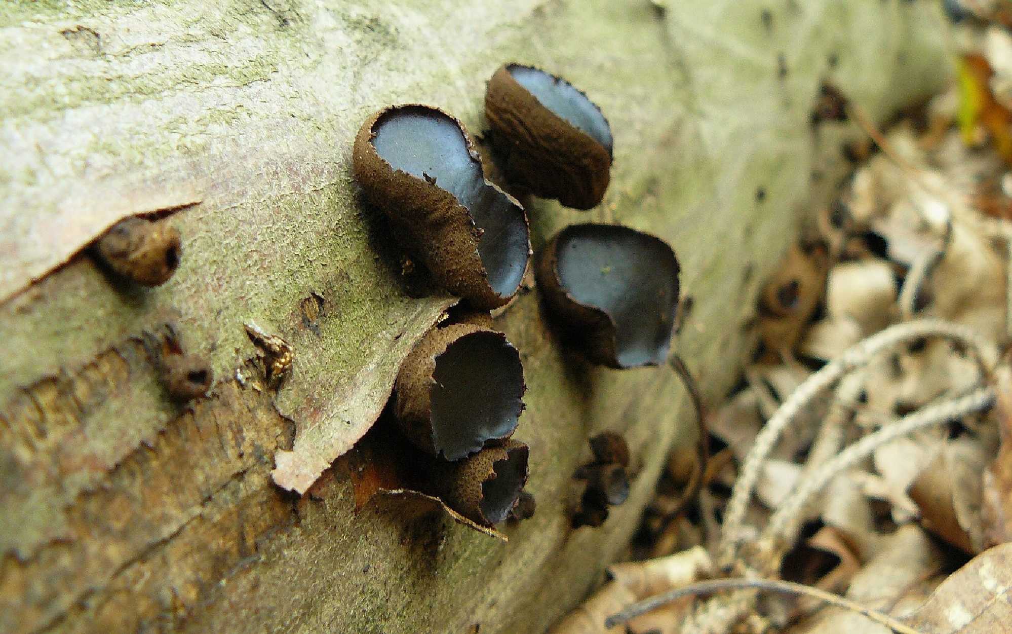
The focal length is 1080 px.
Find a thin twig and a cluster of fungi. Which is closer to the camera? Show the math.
Thin twig: at (753, 586), depth ≈ 17.6 cm
Cluster of fungi: at (491, 270), depth ≈ 15.2 cm
Compare the depths: 15.2 < 17.6
Closer to the camera: cluster of fungi
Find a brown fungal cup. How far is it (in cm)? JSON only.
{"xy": [442, 201], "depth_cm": 14.6}
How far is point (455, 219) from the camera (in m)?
0.15
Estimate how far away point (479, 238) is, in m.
0.15
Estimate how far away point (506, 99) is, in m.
0.16
